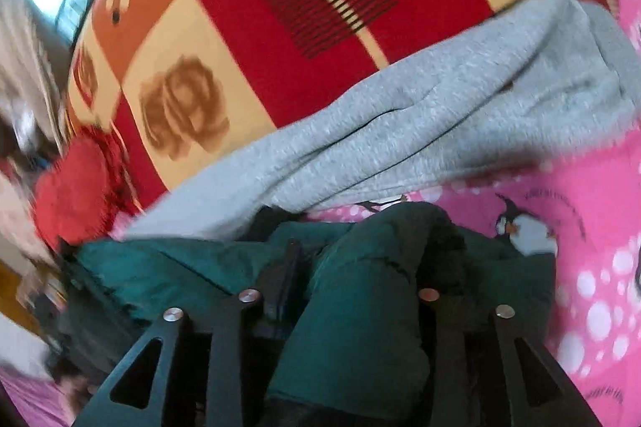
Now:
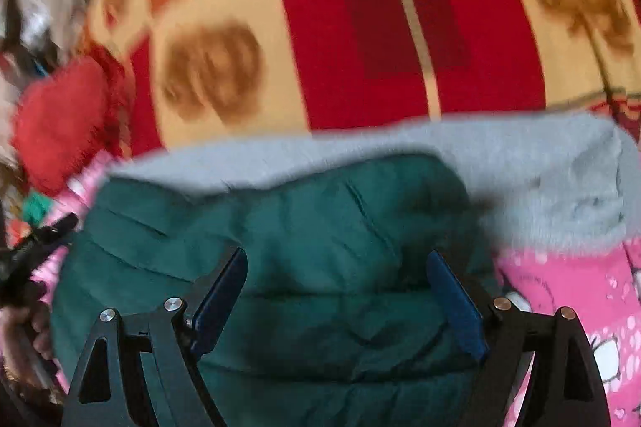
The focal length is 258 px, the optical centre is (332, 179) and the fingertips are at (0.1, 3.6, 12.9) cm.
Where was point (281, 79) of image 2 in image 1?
[236, 91]
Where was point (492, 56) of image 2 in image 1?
out of view
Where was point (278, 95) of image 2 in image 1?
[238, 107]
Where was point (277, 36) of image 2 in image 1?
[219, 55]
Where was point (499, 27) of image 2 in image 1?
out of view
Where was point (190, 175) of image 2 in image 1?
[193, 206]
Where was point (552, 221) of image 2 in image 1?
[541, 120]
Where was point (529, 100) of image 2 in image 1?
[473, 12]
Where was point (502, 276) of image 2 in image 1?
[503, 201]
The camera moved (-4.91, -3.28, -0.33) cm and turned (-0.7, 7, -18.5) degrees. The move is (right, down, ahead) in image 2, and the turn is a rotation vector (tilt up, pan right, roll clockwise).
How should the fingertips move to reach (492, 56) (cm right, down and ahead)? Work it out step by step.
Same point in image 1: out of view, so can't triangulate
Depth by eye ~ 20.2 cm
Right of the camera ~ 16.1 cm
Down from the camera ~ -12.5 cm
From the fingertips = (right, down, depth) - fingertips = (16.1, -12.5, 20.2) - (0.1, 3.6, 12.9) = (16.0, -16.1, 7.3) cm
Would closing now pinch that exact spot? no
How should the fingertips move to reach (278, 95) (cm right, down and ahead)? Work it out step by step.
Same point in image 1: (238, 107)
Lens distortion: small
Without the rotation = (238, 107) rotated by (0.7, -7, 18.5) degrees = (231, 67)
Parallax in x = 231 - 278 = -47 px
Pixels from centre = 231 - 332 = -101 px
Depth = (focal length * move right - pixels from centre * move ahead) / parallax = (258 * (-4.91) - (-101) * (-0.33)) / (-47) = (-1266.78 - 33.33) / (-47) = -1300.11 / (-47) = 27.7 cm
Right of the camera ~ -6.1 cm
Down from the camera ~ -9.6 cm
From the fingertips = (right, down, depth) - fingertips = (-6.1, -9.6, 27.7) - (0.1, 3.6, 12.9) = (-6.2, -13.2, 14.8) cm
Would closing now pinch that exact spot? no
